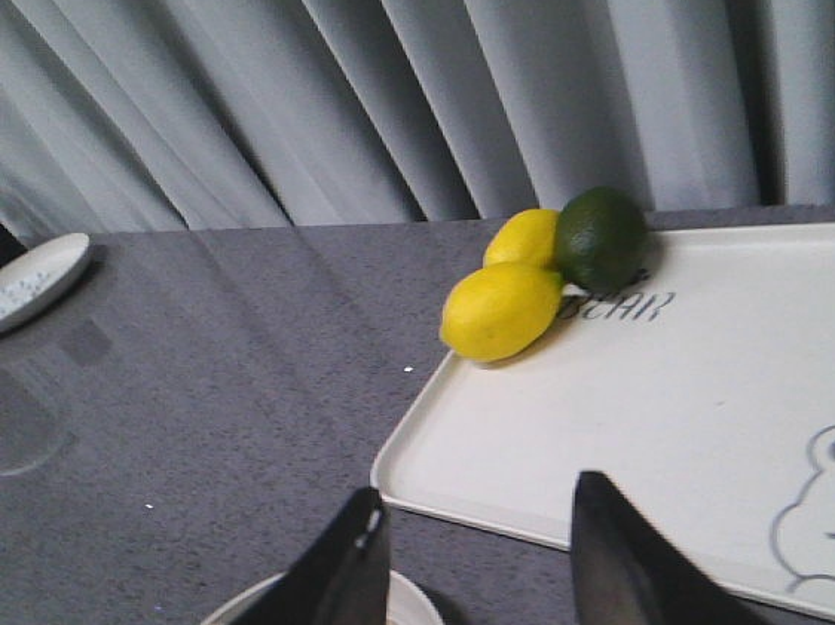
**Question:** Is it a move to the right to line the TCP up with the tray at (758, 389)?
A. No B. Yes
**Answer:** B

**Question:** If the hand keeps moving straight where it points, how far until the fingertips are level with the tray at (758, 389)?
A. 27.8cm B. 61.1cm
**Answer:** A

